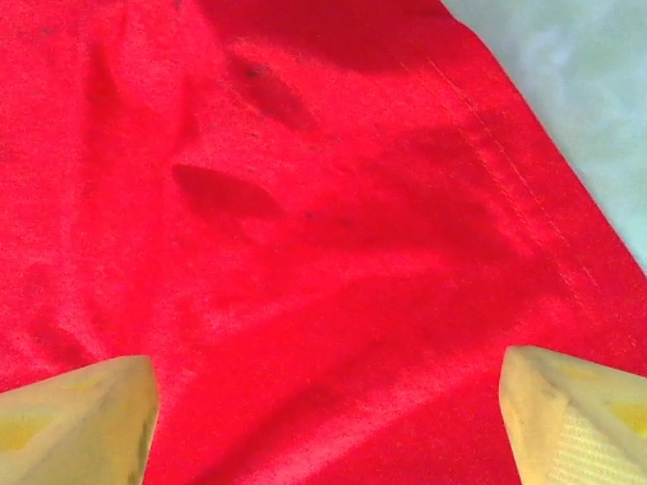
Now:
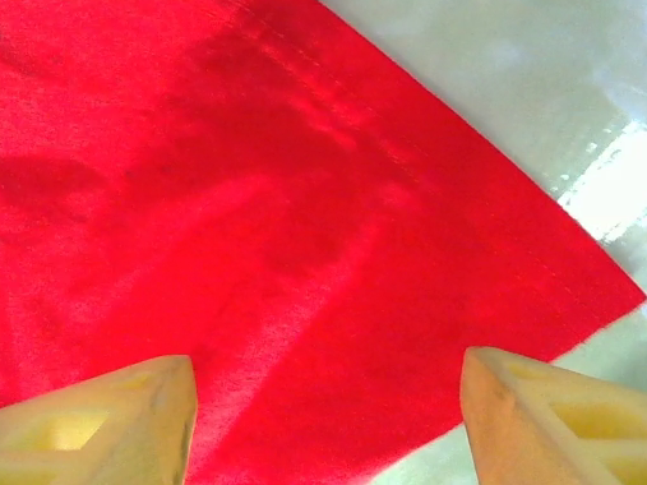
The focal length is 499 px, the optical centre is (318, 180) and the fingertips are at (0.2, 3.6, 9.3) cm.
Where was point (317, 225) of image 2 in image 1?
[475, 313]
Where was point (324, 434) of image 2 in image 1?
out of view
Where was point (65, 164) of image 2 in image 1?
[256, 192]
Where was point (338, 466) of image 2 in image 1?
out of view
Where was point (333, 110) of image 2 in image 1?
[523, 221]
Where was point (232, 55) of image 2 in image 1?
[447, 147]
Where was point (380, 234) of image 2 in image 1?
[531, 338]
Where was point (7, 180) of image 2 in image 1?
[200, 191]
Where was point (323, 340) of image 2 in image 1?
[442, 414]
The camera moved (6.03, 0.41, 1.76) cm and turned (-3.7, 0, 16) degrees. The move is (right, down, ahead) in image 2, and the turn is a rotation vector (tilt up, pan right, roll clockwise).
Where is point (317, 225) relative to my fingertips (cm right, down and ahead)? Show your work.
Match in image 1: (475, 313)
Lens distortion: small
Without the rotation = (475, 313) rotated by (3.7, 0, -16) degrees = (499, 232)
Parallax in x = 499 - 317 = 182 px
Pixels from centre = 499 - 318 = 181 px
Depth = (focal length * move right - pixels from centre * move ahead) / parallax = (499 * 6.03 - 181 * 1.76) / 182 = (3008.97 - 318.56) / 182 = 2690.41 / 182 = 14.8 cm
Right of the camera = (x - centre x) * depth / focal length = (317 - 318) * 14.8 / 499 = 0.0 cm
Down from the camera = (y - centre y) * depth / focal length = (225 - 180) * 14.8 / 499 = 1.3 cm
From the fingertips = (right, down, depth) - fingertips = (0.0, 1.3, 14.8) - (0.2, 3.6, 9.3) = (-0.2, -2.3, 5.5) cm
Is that point where the fingertips would close? no
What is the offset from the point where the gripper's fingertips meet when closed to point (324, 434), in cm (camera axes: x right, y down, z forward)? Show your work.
Match in image 1: out of view, so can't triangulate
Estimated depth ~ 16.4 cm
Right of the camera = (x - centre x) * depth / focal length = (324 - 318) * 16.4 / 499 = 0.2 cm
Down from the camera = (y - centre y) * depth / focal length = (434 - 180) * 16.4 / 499 = 8.3 cm
From the fingertips = (right, down, depth) - fingertips = (0.2, 8.3, 16.4) - (0.2, 3.6, 9.3) = (0.0, 4.7, 7.1) cm
Is that point where the fingertips would close? no
